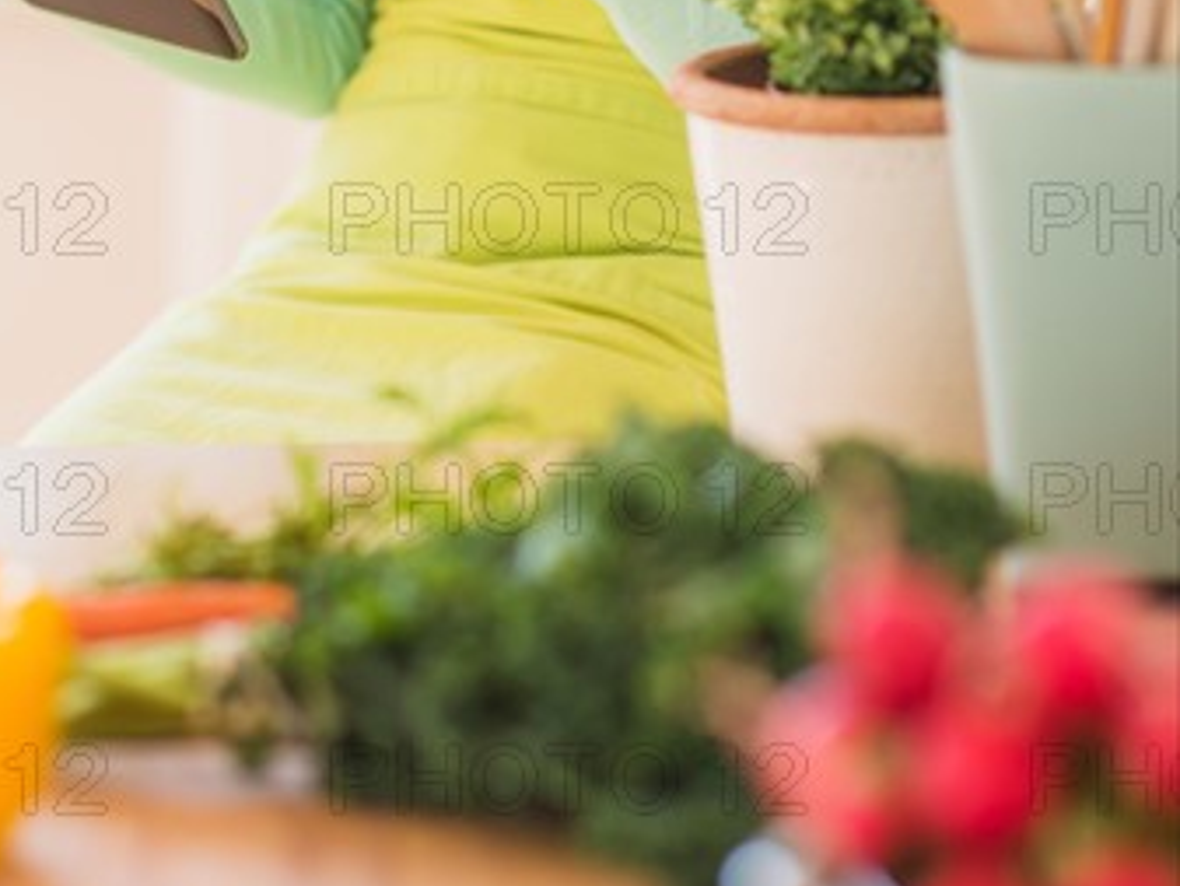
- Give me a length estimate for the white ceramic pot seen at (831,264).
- ~0.15m.
